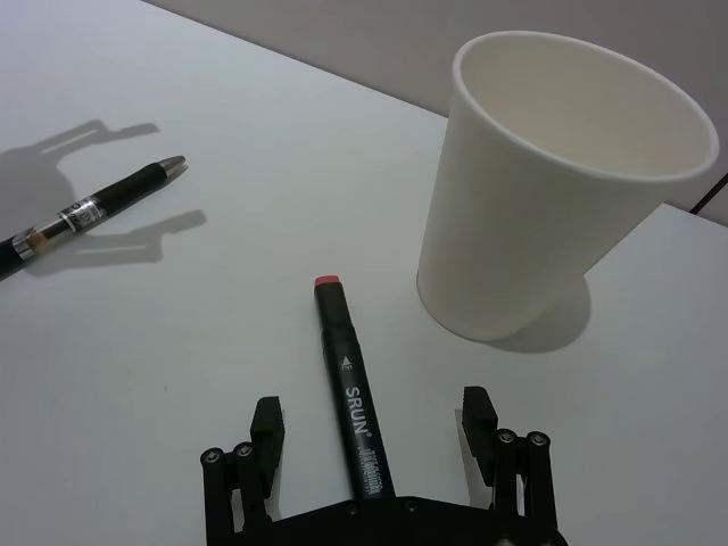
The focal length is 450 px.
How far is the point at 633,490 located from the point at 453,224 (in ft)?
0.46

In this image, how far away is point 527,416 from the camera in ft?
0.67

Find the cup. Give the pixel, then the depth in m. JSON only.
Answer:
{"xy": [546, 192], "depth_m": 0.129}

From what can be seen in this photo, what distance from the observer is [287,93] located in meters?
0.33

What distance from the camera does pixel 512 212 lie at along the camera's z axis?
5.58 inches

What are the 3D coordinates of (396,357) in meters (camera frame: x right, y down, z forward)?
(0.017, 0.040, 0.213)

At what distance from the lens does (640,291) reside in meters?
0.26

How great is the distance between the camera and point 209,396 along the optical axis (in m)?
0.19

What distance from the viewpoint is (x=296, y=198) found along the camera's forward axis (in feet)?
0.88

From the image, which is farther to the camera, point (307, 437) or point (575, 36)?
point (575, 36)

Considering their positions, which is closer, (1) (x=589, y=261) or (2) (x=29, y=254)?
(1) (x=589, y=261)

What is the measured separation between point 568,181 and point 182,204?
0.20 metres

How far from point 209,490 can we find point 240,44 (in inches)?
13.71

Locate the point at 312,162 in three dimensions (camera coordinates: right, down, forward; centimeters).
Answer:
(-3.2, -7.2, 29.1)

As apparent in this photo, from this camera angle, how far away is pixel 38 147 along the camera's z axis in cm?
26.4

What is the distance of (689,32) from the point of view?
23.9 centimetres

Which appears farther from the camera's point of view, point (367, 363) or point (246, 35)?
point (246, 35)

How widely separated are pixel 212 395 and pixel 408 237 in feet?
0.45

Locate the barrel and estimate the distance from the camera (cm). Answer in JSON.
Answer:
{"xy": [347, 377], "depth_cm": 18.6}
